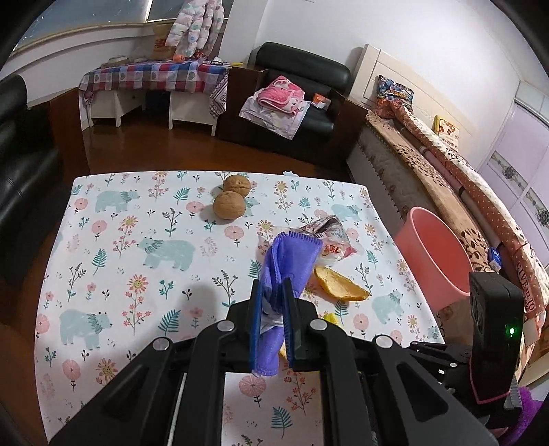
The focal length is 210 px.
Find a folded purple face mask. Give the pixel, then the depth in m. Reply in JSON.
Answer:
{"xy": [292, 257], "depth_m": 0.141}

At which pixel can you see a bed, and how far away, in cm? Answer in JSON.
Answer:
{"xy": [446, 165], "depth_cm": 77.1}

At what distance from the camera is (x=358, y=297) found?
0.215 metres

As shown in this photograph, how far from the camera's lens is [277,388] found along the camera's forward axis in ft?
0.492

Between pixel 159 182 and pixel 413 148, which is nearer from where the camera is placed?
pixel 159 182

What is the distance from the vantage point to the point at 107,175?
0.771 ft

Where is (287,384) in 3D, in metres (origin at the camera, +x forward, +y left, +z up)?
(0.155, -0.013, -0.135)

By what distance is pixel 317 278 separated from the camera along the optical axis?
0.225 m

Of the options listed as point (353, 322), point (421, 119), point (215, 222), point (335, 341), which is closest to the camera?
point (335, 341)

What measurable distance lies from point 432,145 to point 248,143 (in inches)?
46.62

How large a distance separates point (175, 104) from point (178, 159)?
50.2cm

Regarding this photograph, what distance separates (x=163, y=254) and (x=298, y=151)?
52.26 inches

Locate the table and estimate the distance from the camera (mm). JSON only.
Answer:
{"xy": [137, 240], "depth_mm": 204}

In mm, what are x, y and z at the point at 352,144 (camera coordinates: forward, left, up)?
(1290, -544, 606)

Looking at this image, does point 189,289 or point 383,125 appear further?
point 383,125

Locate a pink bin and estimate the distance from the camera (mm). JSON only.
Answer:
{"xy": [436, 254], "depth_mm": 415}

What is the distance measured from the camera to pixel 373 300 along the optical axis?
24.1cm

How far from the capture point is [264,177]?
1.057ft

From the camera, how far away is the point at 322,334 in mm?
71

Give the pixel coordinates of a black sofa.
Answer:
(21, 165)

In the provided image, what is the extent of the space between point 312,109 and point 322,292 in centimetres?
136.4

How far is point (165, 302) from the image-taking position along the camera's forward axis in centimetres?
17.4
